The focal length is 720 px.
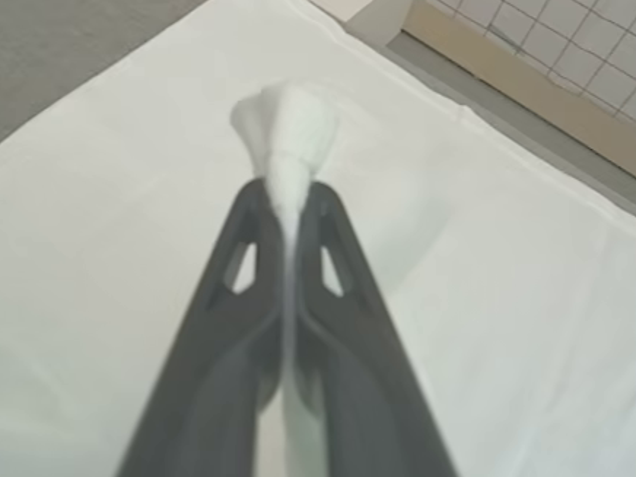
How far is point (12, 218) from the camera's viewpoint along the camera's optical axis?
33.5cm

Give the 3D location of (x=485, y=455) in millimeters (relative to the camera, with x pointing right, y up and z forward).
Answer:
(71, -92, 331)

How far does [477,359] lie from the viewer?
1.168ft

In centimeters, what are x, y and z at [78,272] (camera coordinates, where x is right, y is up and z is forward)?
(-11.0, -1.6, 33.1)

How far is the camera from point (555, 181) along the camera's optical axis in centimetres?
44.3

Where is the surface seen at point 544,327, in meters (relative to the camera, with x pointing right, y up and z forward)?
(0.112, -0.043, 0.377)

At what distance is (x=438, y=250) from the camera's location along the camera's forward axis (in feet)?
1.269

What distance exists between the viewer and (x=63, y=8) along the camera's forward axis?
425mm

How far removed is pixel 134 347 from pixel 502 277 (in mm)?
190

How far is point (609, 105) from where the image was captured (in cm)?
93.0

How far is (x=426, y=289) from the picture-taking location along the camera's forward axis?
370 millimetres

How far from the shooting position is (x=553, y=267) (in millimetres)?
401

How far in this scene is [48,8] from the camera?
42.2 centimetres

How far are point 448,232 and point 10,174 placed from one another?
0.229 m

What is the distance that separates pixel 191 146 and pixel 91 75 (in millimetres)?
78
